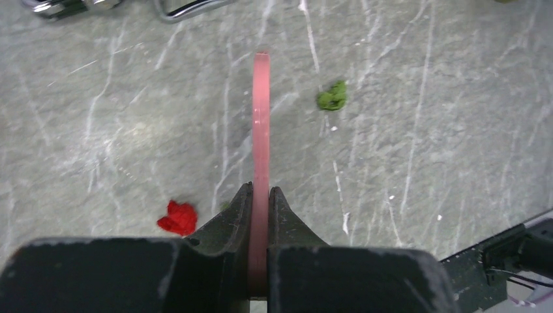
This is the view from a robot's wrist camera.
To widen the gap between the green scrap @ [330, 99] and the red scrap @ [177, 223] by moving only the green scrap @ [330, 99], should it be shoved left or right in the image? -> Right
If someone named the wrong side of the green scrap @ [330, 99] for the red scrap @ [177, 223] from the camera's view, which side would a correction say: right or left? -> Left
